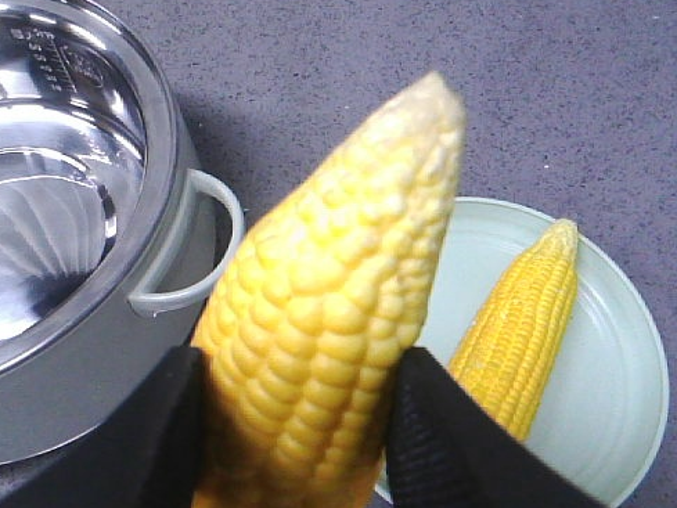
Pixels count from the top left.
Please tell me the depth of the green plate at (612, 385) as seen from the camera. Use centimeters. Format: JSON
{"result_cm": 39.3}

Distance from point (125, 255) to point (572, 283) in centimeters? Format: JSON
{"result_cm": 24.4}

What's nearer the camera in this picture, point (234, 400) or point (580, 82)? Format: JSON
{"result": "point (234, 400)"}

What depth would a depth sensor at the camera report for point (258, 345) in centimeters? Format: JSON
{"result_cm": 10.5}

